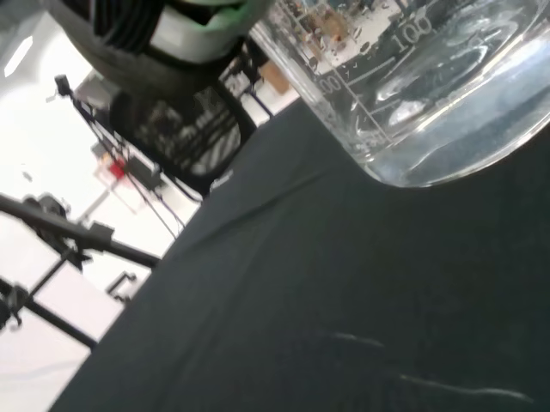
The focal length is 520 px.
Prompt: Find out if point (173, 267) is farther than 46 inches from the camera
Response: No

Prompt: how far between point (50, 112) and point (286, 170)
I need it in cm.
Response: About 532.7 centimetres

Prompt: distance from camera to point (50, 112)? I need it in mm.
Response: About 5312 millimetres

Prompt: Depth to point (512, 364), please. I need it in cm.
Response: About 19.5 centimetres

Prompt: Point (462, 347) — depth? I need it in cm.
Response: About 21.7 centimetres

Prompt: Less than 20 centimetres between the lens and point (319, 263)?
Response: No

